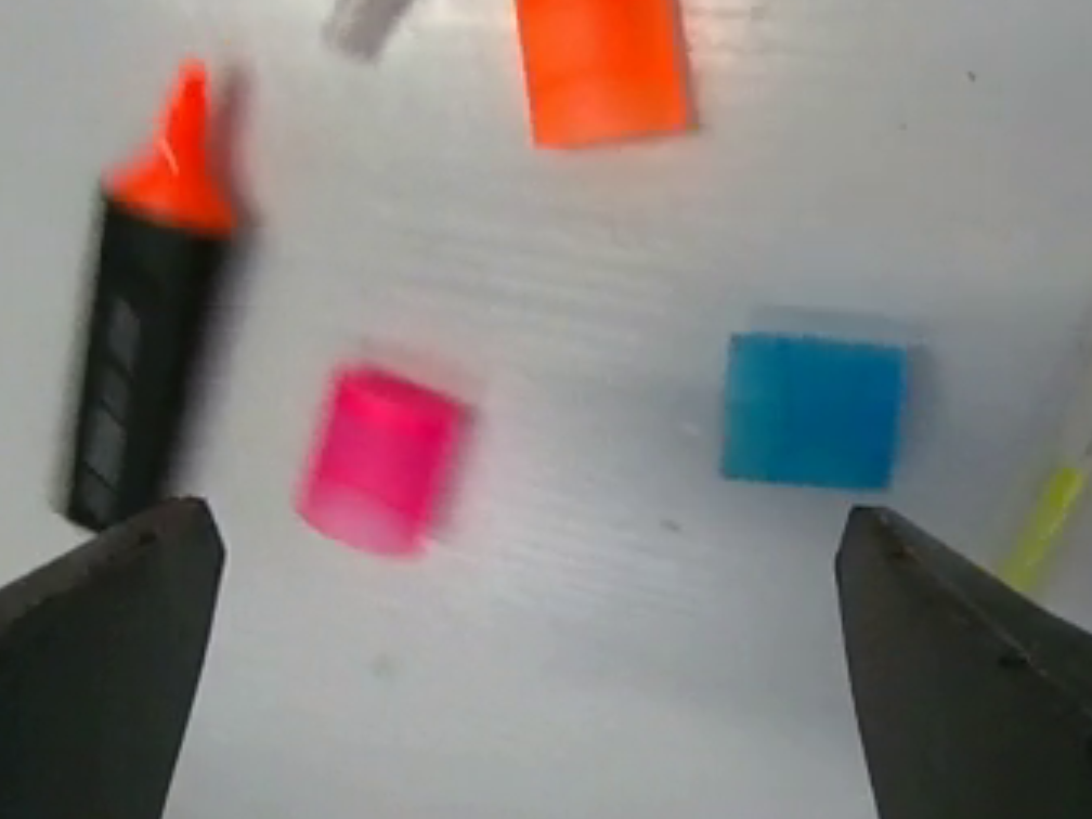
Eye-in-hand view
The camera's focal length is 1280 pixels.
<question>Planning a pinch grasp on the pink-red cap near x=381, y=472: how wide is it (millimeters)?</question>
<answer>26 millimeters.</answer>
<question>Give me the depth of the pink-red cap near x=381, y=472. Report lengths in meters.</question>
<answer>0.246 meters.</answer>
